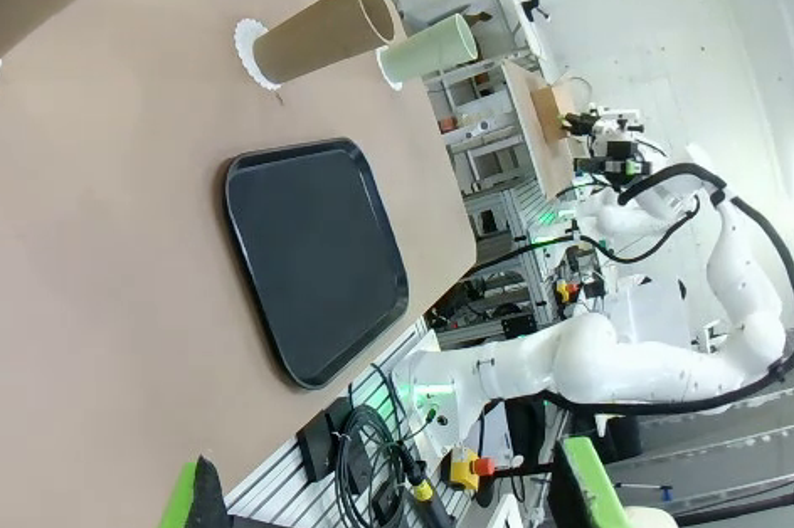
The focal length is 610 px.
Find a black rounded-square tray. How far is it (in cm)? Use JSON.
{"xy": [307, 216], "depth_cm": 72.5}
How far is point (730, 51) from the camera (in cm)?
392.0
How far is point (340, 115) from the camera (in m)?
0.862
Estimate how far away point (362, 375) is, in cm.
105.2
